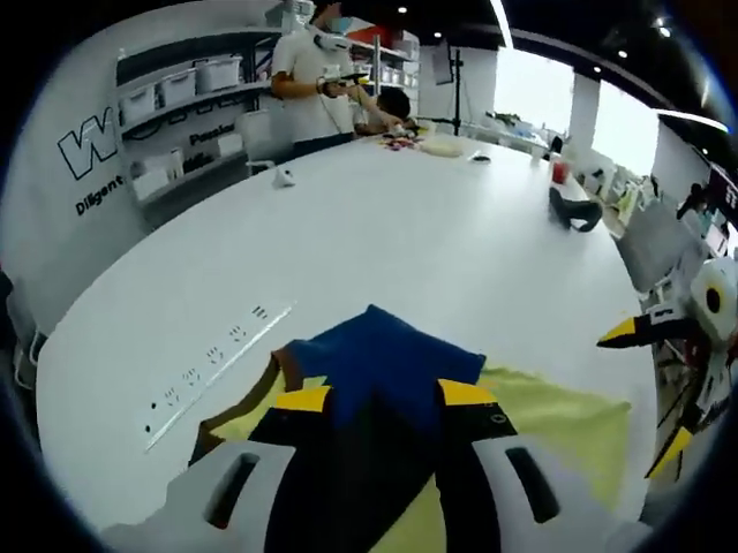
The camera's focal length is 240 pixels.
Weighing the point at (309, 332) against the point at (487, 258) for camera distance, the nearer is the point at (309, 332).
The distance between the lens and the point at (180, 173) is 122.0 cm.
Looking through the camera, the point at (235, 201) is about 58.8 cm away.
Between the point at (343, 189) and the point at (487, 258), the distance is 39.5 cm.
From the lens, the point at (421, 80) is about 336.3 cm away.
